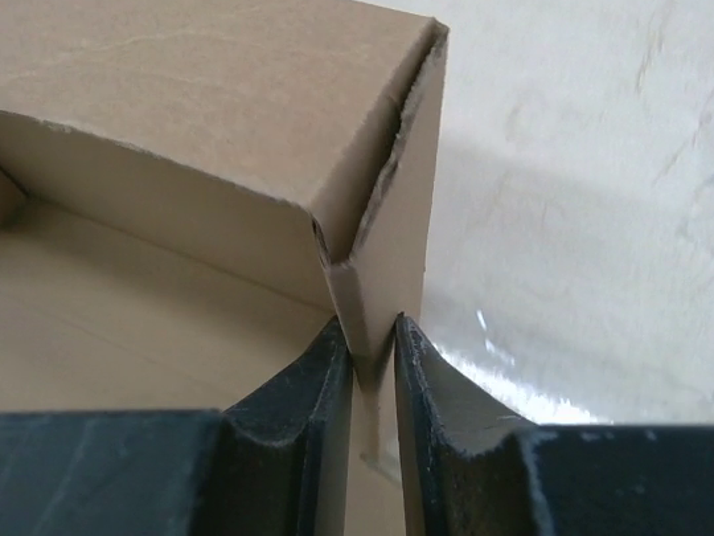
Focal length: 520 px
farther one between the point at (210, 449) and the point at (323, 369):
point at (323, 369)
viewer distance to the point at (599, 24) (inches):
12.0
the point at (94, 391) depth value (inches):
9.6
